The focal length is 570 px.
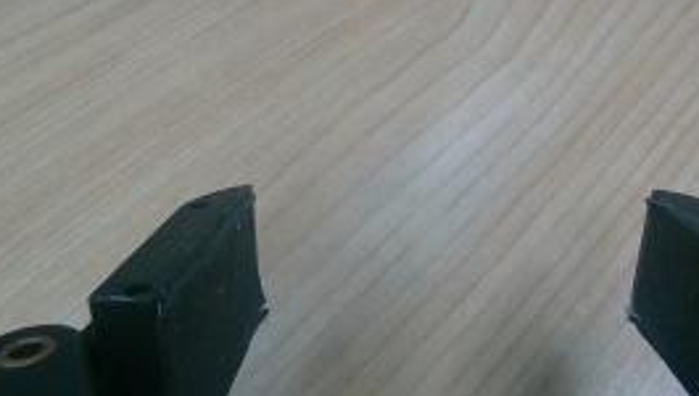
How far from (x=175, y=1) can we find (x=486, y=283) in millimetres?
125

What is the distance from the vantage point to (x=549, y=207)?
0.131m

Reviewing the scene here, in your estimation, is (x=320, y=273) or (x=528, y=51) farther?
(x=528, y=51)

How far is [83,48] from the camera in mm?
168

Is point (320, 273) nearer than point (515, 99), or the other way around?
point (320, 273)

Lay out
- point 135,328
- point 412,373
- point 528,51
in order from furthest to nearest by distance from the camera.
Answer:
point 528,51, point 412,373, point 135,328

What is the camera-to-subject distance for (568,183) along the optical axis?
134mm

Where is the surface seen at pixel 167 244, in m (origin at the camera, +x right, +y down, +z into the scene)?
(-0.024, 0.006, 0.078)

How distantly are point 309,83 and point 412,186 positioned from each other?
4.3cm

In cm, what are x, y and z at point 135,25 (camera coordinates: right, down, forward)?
(-6.2, -5.0, 17.2)

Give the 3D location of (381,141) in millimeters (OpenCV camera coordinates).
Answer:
(8, -14, 144)

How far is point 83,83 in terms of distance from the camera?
0.161 metres

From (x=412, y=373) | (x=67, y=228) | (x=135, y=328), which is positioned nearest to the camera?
(x=135, y=328)

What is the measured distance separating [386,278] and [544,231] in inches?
1.50

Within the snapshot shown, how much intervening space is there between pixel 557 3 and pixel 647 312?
0.355 ft

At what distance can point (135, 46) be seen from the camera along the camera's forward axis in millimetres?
167

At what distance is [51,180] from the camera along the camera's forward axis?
0.144m

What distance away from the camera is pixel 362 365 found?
0.375 feet

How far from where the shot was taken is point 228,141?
0.481ft

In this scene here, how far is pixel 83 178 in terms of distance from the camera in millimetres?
144

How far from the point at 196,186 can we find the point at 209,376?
0.231 feet

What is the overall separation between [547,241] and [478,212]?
17 mm

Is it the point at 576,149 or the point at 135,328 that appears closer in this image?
the point at 135,328
